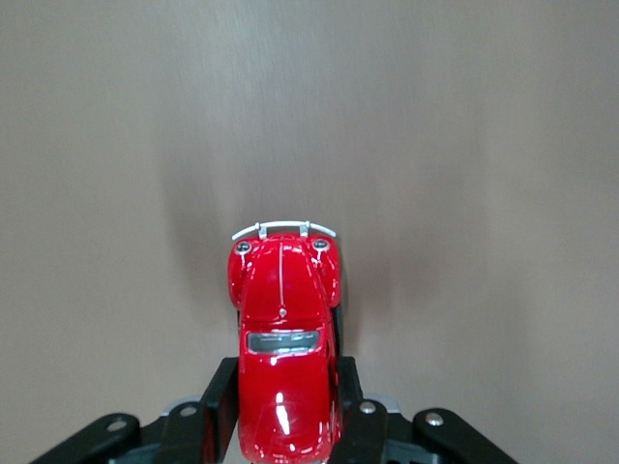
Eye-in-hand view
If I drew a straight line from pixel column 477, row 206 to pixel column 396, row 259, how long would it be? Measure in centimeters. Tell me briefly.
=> A straight line from pixel column 477, row 206 to pixel column 396, row 259 would be 4.2cm long.
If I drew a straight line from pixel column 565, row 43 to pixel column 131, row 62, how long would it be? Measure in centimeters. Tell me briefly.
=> A straight line from pixel column 565, row 43 to pixel column 131, row 62 would be 18.0cm long.
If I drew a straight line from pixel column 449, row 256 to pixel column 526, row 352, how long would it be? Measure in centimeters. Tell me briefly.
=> A straight line from pixel column 449, row 256 to pixel column 526, row 352 would be 5.7cm long.
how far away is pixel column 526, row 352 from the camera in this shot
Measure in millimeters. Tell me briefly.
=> Relative to the camera, pixel column 526, row 352 sits at a depth of 168mm.
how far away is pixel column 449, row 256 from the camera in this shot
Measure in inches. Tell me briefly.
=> In this image, the depth of pixel column 449, row 256 is roughly 6.4in.
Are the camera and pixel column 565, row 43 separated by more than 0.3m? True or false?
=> false
